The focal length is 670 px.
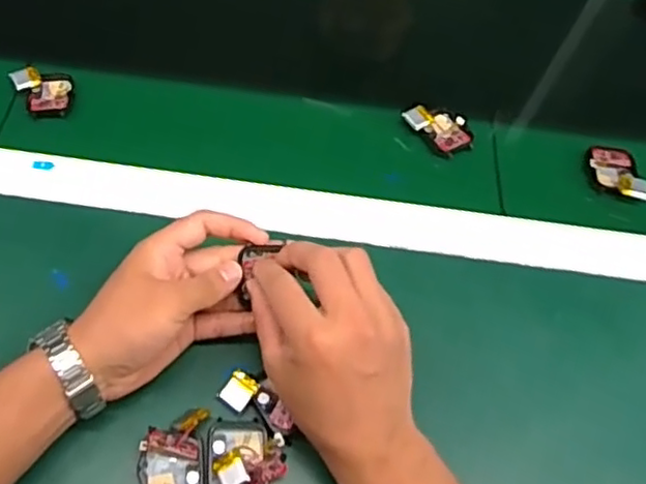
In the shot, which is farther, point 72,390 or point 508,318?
point 508,318

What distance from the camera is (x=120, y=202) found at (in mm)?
498

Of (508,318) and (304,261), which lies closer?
(304,261)

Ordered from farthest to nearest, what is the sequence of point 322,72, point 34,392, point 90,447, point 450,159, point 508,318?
point 322,72, point 450,159, point 508,318, point 90,447, point 34,392

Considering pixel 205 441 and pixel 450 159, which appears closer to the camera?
pixel 205 441

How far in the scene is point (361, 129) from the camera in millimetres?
581

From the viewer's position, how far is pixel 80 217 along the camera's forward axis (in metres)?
0.454

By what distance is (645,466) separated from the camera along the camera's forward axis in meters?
0.462

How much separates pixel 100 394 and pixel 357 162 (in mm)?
302

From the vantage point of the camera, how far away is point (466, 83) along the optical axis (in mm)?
1164

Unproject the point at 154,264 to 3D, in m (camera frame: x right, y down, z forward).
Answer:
(-0.103, 0.014, 0.401)

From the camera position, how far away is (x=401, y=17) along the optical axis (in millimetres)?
1157

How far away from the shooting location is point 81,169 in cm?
49.9

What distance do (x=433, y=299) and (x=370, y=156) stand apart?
0.148 metres

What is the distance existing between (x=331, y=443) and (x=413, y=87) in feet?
2.991

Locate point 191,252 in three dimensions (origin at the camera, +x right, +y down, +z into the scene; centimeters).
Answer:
(-8.6, 0.7, 42.8)

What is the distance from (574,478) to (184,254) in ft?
0.917

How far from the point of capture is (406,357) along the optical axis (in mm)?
392

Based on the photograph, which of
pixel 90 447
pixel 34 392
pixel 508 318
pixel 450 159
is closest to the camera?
pixel 34 392

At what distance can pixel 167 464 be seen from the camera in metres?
0.411

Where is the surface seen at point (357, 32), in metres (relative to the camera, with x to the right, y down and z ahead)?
(0.061, -0.373, 1.175)

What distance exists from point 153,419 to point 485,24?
0.930 meters

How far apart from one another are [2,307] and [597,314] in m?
0.414
